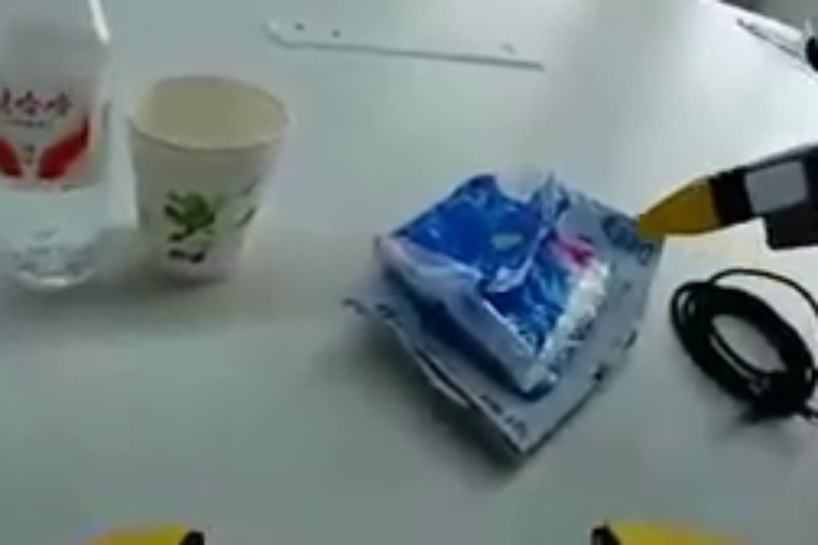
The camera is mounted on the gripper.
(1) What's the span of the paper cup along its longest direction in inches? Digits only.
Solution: 3.7
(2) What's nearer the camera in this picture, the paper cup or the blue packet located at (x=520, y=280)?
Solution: paper cup
